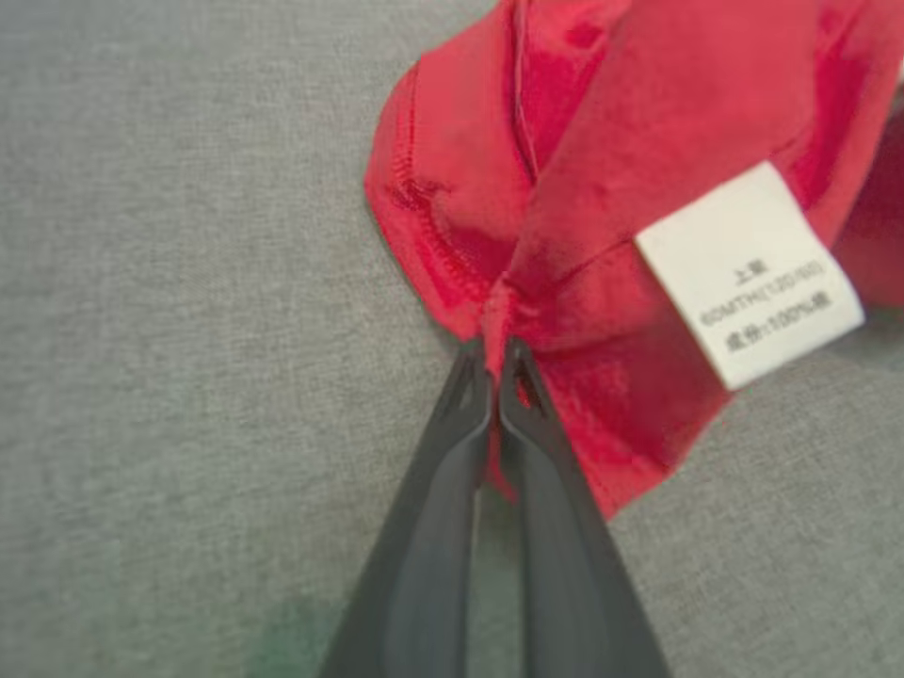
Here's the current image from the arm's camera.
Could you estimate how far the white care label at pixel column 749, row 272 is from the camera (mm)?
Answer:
75 millimetres
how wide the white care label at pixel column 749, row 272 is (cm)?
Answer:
2.6 centimetres
